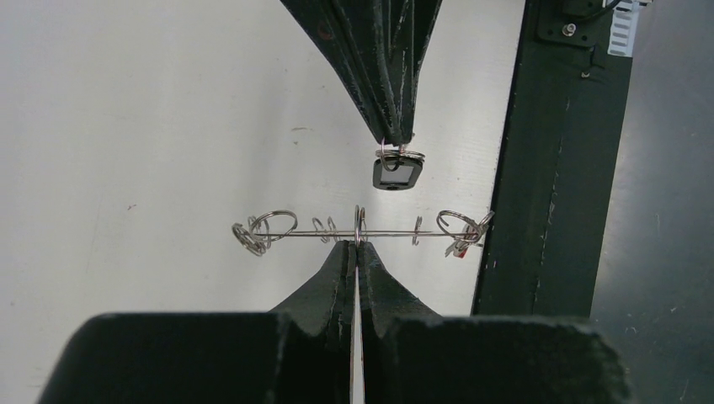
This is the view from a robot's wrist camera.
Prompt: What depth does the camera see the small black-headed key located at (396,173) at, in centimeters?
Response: approximately 17 cm

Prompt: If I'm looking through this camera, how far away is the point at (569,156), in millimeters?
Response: approximately 421 mm

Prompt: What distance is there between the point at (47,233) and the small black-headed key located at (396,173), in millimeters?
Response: approximately 465 mm

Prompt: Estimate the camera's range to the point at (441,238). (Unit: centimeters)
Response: approximately 42 cm

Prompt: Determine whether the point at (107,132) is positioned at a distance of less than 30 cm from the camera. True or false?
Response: false

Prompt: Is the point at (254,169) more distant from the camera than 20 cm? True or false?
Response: true

